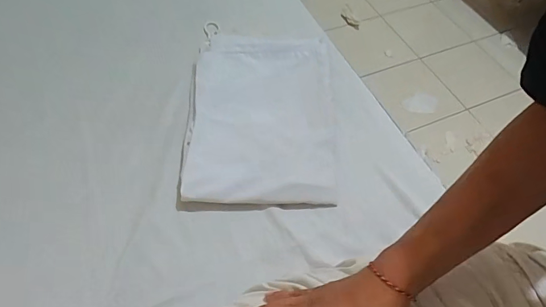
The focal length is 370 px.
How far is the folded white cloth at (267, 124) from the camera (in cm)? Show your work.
Endpoints: (210, 22), (210, 203)
True span ≈ 32.6 cm
Apparent span = 203 - 22 = 181 px
Depth = focal length * true span / apparent span = 370 * 32.6 / 181 = 66.6 cm
